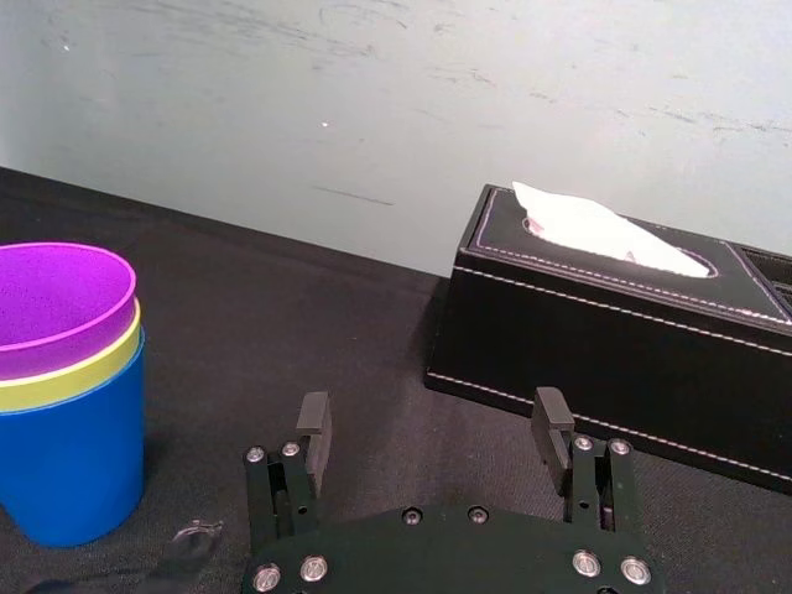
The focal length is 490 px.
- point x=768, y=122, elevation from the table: 0.15 m
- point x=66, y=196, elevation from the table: 0.00 m
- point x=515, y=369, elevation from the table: 0.03 m
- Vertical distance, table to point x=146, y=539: 0.00 m
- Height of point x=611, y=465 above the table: 0.10 m
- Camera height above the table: 0.20 m
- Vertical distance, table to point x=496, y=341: 0.05 m
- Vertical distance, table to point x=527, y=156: 0.06 m
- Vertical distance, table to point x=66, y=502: 0.03 m
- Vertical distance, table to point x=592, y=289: 0.09 m
